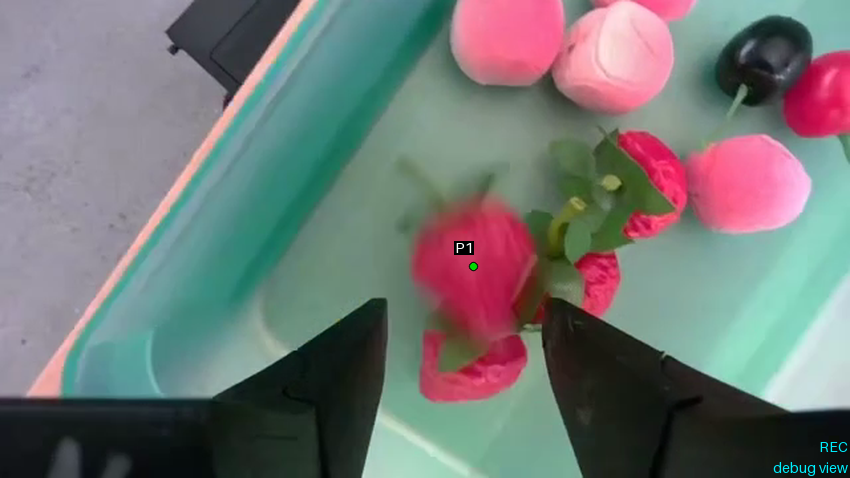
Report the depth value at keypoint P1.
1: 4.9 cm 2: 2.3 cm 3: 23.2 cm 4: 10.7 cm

4: 10.7 cm

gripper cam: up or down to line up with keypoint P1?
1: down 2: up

2: up

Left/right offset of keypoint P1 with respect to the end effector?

0.1 cm right.

